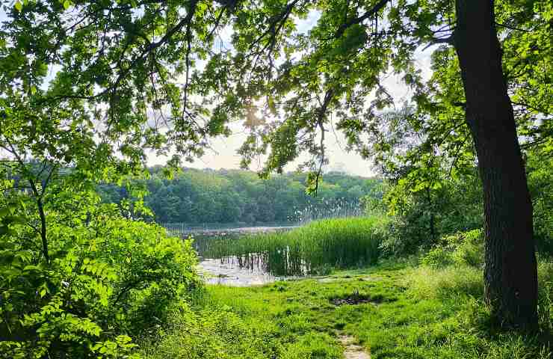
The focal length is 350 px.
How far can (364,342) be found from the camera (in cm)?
525

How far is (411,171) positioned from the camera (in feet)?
21.1

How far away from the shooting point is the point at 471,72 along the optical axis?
447cm

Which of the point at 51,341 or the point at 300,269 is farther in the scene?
the point at 300,269

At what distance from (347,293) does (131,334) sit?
500 centimetres

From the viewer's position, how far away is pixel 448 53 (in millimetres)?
6777

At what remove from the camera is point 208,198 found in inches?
2378

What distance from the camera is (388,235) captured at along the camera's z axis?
43.8 feet

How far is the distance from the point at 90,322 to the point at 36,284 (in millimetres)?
995

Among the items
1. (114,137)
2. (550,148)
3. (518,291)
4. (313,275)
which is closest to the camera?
(518,291)

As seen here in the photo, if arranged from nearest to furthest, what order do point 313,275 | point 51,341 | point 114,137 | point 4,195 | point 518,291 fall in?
point 4,195 < point 51,341 < point 518,291 < point 114,137 < point 313,275

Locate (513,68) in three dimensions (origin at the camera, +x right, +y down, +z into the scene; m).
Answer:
(3.93, -1.84, 5.83)

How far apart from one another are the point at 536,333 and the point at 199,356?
3912 millimetres

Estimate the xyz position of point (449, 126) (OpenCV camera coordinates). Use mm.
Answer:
(3155, -974, 6422)

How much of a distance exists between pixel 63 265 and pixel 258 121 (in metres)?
4.04

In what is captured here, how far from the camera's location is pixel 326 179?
221 ft

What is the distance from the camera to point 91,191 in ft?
12.2

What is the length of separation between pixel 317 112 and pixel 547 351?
15.2ft

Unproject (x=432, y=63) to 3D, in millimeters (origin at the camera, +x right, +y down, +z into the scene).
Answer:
(3134, -2337, 7082)

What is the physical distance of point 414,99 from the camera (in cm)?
545

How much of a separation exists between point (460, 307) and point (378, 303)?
206 centimetres

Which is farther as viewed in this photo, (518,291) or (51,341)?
(518,291)

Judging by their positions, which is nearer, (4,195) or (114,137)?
(4,195)
